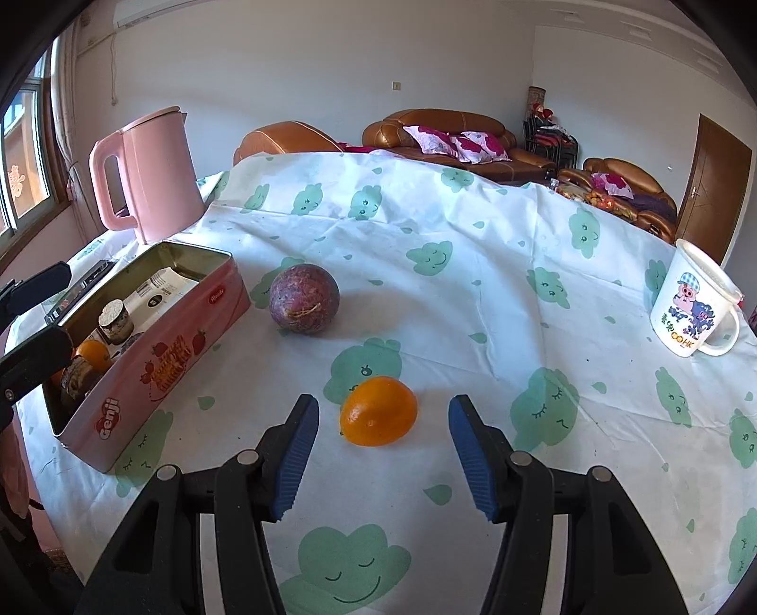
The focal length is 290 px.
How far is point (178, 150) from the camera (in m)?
0.312
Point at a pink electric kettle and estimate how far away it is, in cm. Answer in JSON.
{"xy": [164, 201], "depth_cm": 33.4}
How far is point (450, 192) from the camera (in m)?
0.324
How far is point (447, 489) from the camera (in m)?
0.128
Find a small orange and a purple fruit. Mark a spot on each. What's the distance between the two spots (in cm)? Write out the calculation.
Small orange: pixel (379, 410), depth: about 13.4 cm
Purple fruit: pixel (303, 293), depth: about 17.9 cm
Difference in the image plane: about 7.8 cm
Depth difference = 17.9 - 13.4 = 4.5 cm
Total distance = sqrt(difference in the image plane^2 + depth difference^2) = sqrt(7.8^2 + 4.5^2) = 9.0 cm
